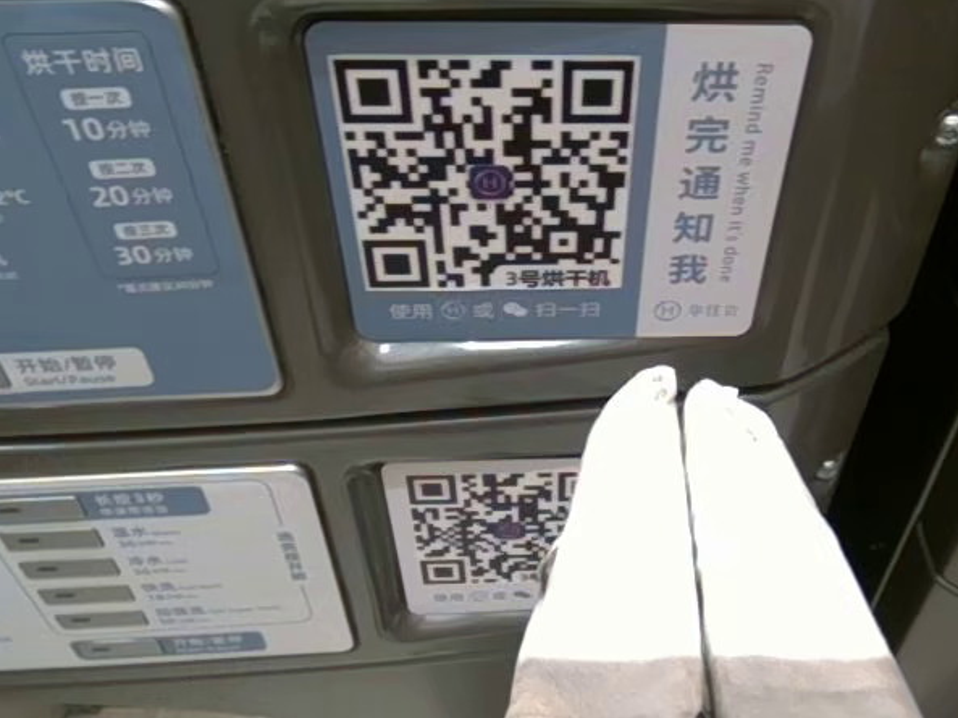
From this photo, how wide is the QR sticker at <485, 138>? Tell me briefly.
Answer:
6.1 cm, roughly.
Distance of the QR sticker at <485, 138> from the lens? Tell me briefly.
Answer:
Around 22.2 cm.
